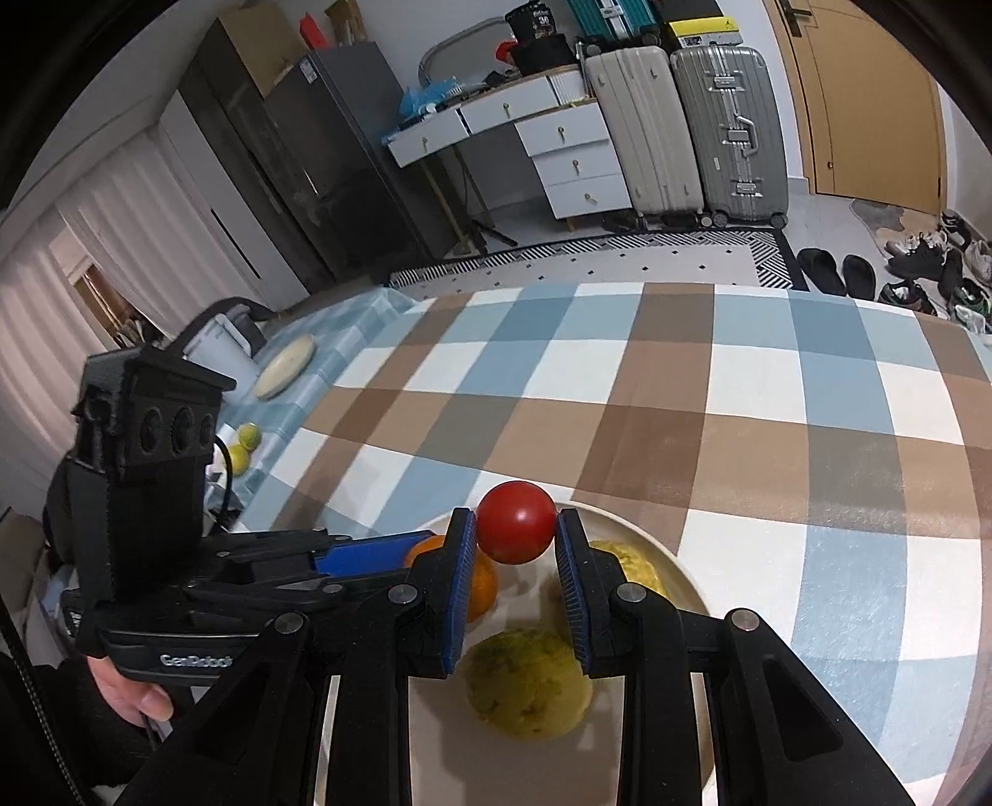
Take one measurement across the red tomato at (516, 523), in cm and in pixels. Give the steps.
Real size ≈ 2.9 cm
Edges: (516, 480), (516, 564)
Size in the image = 564 − 480 = 84 px
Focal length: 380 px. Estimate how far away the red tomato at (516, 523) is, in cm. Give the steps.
Distance = focal length × real size ÷ size in the image = 380 × 2.9 ÷ 84 = 13.1 cm
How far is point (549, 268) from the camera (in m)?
1.398
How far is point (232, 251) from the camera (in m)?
2.303
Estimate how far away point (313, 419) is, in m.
0.391
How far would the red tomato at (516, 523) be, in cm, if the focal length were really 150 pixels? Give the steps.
Distance = focal length × real size ÷ size in the image = 150 × 2.9 ÷ 84 = 5.2 cm
